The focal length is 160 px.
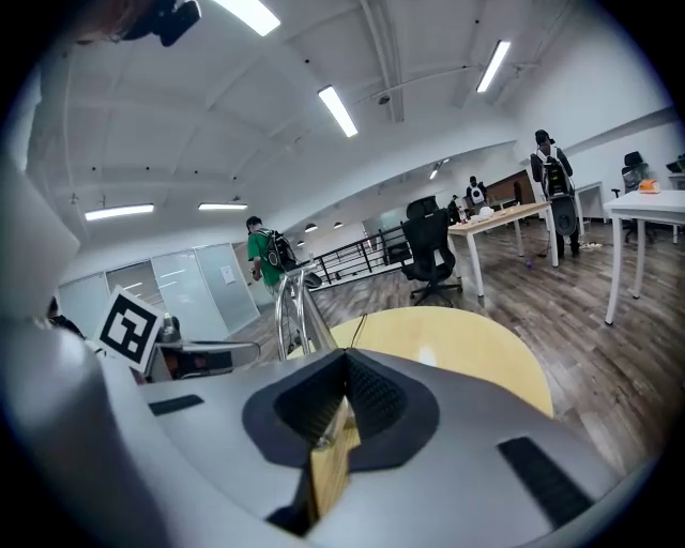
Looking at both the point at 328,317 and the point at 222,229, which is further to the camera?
the point at 222,229

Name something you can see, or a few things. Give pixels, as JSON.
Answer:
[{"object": "backpack", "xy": [553, 181]}]

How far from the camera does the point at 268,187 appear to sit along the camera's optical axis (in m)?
4.38

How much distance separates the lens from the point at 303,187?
409.8 centimetres

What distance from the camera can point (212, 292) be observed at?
3.44 m

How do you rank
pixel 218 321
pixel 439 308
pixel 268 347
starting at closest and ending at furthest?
1. pixel 439 308
2. pixel 268 347
3. pixel 218 321

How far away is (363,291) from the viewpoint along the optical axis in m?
3.19

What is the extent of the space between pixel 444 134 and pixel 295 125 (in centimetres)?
328.2

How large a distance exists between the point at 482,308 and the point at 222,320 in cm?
501.1

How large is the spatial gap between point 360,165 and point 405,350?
13.761 ft

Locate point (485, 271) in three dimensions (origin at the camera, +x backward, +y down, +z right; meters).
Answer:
(-1.870, 0.021, 1.991)

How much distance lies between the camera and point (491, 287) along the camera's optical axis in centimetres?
146.6

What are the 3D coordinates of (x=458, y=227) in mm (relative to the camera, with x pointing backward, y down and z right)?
(-1545, -469, 1258)

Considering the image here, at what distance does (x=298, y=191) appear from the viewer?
4.17 m

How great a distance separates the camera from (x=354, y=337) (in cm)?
46.4

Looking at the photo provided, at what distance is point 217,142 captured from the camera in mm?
2144

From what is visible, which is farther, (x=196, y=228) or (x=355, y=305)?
(x=196, y=228)

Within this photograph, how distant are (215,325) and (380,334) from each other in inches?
175.93
